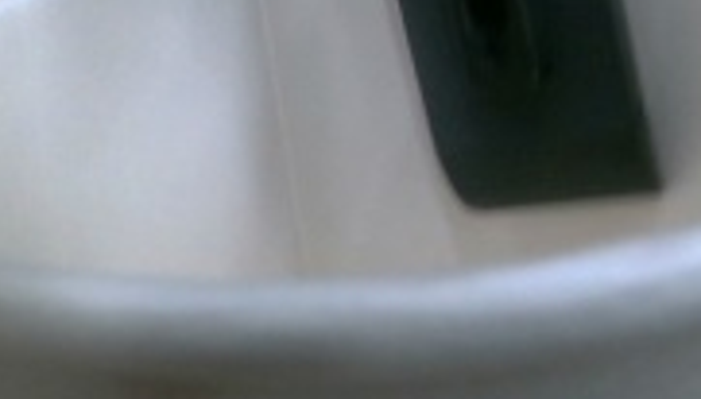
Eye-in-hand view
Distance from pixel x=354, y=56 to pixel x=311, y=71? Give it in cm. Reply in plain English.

Estimated: 0.7 centimetres.

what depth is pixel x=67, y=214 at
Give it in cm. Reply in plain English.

About 9.4 centimetres.

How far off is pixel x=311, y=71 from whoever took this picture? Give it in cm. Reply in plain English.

I'd estimate 12.4 centimetres.

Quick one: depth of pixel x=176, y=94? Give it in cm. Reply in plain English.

Estimated at 11.5 centimetres.

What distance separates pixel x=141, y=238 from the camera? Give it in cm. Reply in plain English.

It's about 10.7 centimetres away.

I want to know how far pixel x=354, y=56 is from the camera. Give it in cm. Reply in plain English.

Pixel x=354, y=56 sits about 12.4 centimetres away.

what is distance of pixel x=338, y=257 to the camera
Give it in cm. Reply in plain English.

Maybe 13.3 centimetres.

